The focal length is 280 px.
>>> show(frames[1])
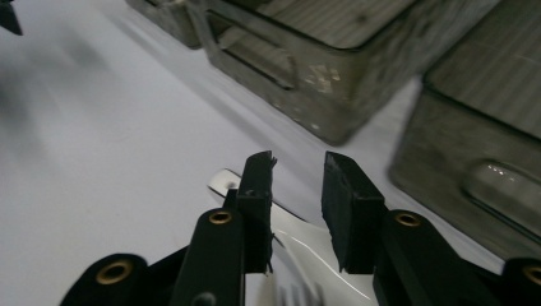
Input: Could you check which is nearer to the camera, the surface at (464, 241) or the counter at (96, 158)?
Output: The surface at (464, 241).
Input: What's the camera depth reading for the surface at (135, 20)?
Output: 12.2 inches.
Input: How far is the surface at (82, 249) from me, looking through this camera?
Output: 6.8 inches.
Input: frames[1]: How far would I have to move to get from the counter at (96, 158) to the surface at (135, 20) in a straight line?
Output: 7.3 inches.
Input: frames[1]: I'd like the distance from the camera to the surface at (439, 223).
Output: 5.9 inches.
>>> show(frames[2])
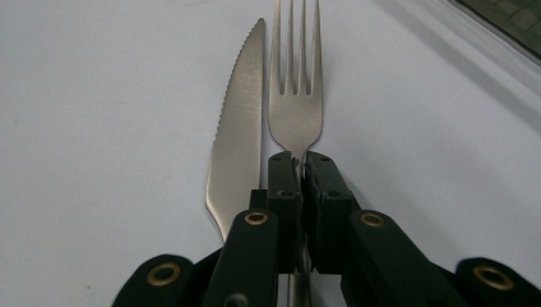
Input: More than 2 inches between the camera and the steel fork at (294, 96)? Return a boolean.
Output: True
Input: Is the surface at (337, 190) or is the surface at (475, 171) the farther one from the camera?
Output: The surface at (475, 171).
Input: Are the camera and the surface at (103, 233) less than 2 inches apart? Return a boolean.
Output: False
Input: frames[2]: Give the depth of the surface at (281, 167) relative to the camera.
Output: 3.4 inches.
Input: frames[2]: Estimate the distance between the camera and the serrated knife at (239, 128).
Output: 4.6 inches.
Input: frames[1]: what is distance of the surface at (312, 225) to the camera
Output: 6.2 inches.
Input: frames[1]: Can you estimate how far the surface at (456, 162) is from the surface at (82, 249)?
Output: 8.3 inches.
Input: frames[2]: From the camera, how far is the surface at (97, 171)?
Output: 4.5 inches.
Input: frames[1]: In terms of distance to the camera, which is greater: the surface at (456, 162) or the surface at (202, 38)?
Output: The surface at (202, 38).
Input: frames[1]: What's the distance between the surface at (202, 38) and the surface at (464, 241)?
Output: 8.8 inches.
